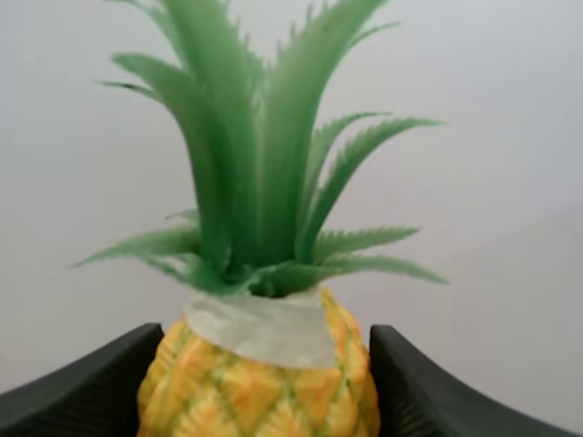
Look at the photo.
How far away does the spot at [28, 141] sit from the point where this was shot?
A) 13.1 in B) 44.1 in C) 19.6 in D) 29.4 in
A
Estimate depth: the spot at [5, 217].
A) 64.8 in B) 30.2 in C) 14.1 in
C
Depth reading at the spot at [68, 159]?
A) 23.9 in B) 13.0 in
B
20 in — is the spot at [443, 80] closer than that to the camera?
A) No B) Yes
B
